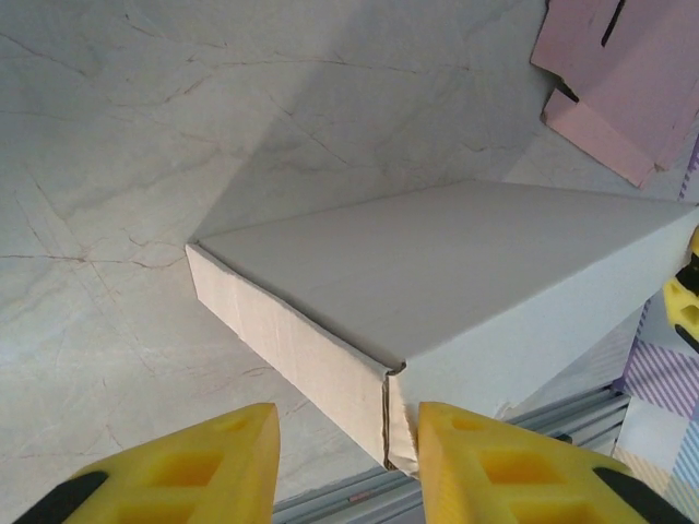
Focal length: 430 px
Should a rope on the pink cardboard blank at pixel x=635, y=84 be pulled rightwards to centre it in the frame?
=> No.
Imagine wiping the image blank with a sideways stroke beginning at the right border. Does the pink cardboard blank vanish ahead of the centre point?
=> Yes.
